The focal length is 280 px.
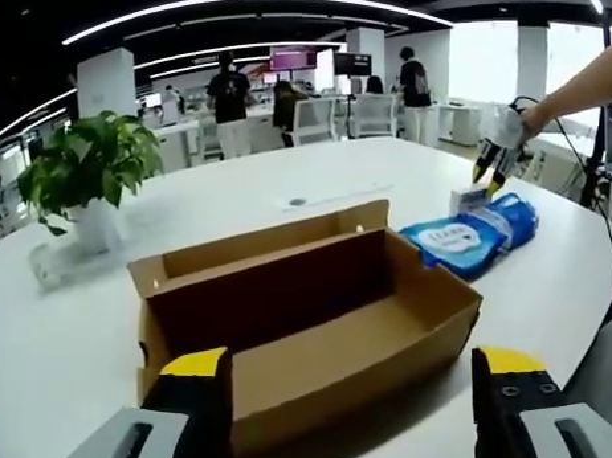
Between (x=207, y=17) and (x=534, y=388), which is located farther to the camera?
(x=207, y=17)

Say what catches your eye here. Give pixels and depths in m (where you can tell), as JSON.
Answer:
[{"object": "shoe box", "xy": [305, 324], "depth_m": 0.318}, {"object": "round white table", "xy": [40, 351]}]

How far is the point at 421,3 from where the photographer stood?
3856 mm

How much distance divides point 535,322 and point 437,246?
0.595ft

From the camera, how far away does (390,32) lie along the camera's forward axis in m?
5.689

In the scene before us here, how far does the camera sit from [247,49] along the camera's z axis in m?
5.547

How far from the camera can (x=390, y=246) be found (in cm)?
31.9

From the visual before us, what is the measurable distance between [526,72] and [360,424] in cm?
562.3

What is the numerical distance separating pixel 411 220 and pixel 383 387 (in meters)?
0.390

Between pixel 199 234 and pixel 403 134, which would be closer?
pixel 199 234

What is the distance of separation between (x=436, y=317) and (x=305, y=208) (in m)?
0.397

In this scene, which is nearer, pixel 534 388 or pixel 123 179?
pixel 534 388

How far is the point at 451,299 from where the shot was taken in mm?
238

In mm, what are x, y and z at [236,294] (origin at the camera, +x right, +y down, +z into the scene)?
(-74, 68, 283)

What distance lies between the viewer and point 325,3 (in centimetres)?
419.8

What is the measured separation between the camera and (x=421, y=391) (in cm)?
22.0

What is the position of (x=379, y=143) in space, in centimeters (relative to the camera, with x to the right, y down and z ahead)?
(31.6, -37.9, 116.5)

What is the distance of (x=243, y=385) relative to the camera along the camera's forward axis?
0.249 m
